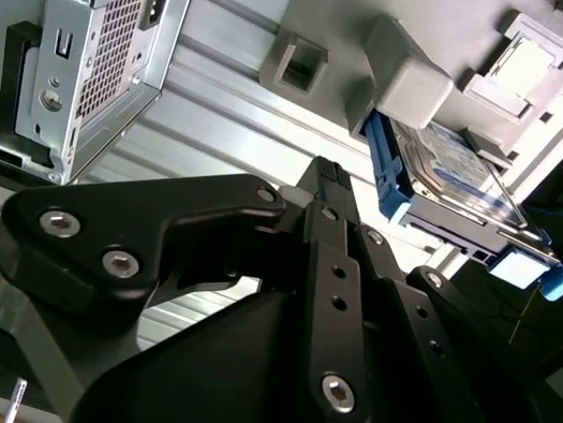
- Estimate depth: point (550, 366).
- around 1673 millimeters
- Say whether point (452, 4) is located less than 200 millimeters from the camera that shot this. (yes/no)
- no
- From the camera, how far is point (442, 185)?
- around 235 millimeters
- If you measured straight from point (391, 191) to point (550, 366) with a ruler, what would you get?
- around 1901 millimeters
